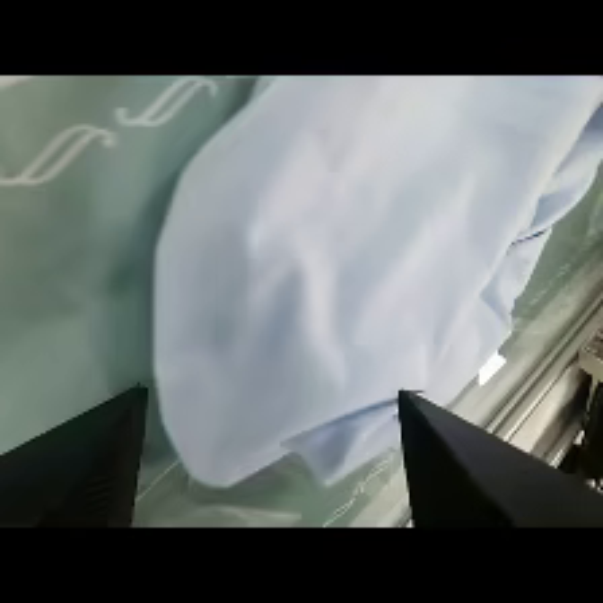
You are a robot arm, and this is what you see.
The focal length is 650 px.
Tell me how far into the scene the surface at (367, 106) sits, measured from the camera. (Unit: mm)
about 238 mm
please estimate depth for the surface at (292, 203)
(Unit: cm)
about 22.5 cm
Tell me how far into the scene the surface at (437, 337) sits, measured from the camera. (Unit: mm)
about 337 mm
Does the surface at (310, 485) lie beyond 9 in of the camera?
yes
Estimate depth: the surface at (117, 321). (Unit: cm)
about 18.6 cm
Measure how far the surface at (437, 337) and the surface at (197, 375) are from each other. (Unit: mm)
about 163 mm
